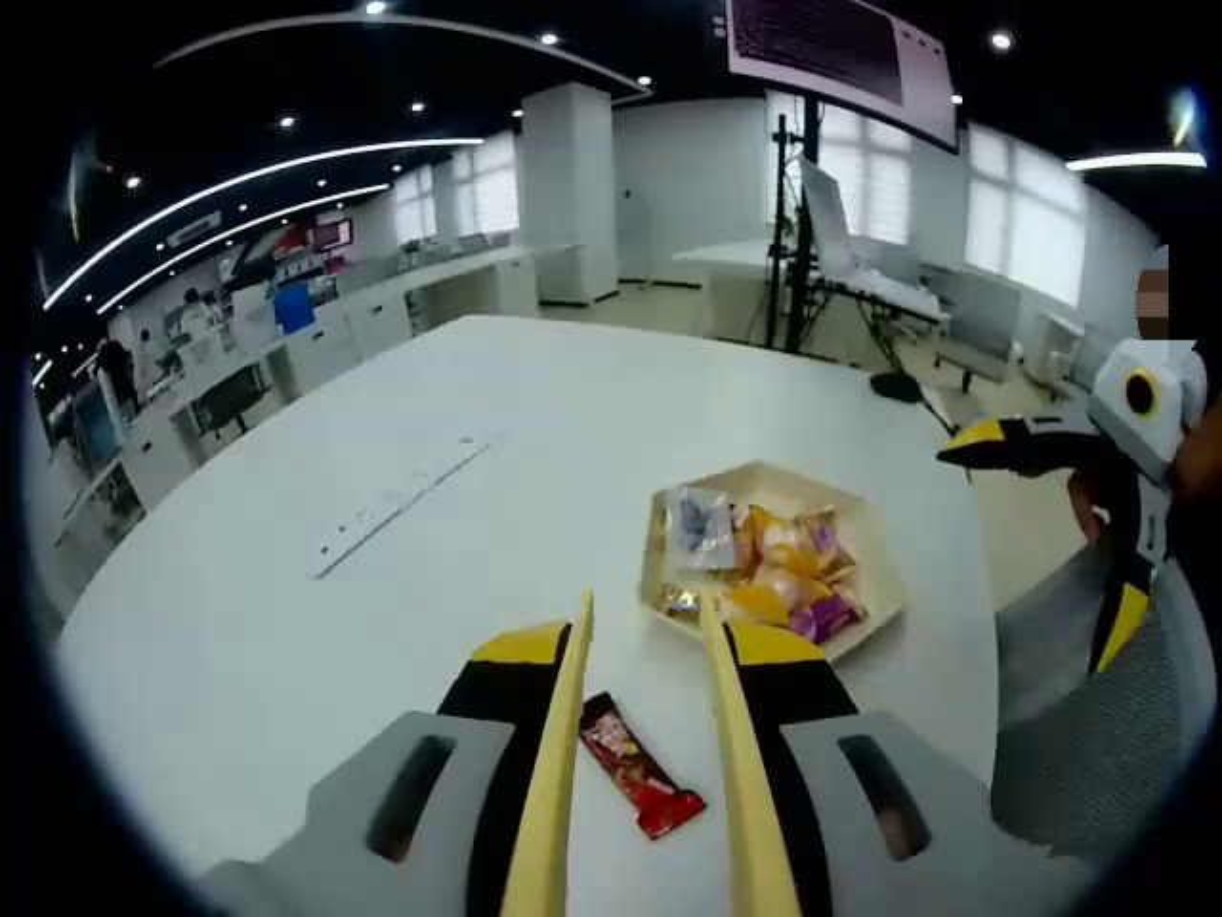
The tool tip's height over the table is one hundred forty-two millimetres.
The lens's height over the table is two hundred fifty-four millimetres.
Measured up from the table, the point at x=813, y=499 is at twenty millimetres.
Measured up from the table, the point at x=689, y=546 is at twenty-three millimetres.
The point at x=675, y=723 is zero millimetres above the table.
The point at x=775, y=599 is thirty-two millimetres above the table.
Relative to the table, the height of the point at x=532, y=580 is zero millimetres.
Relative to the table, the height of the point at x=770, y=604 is thirty millimetres.
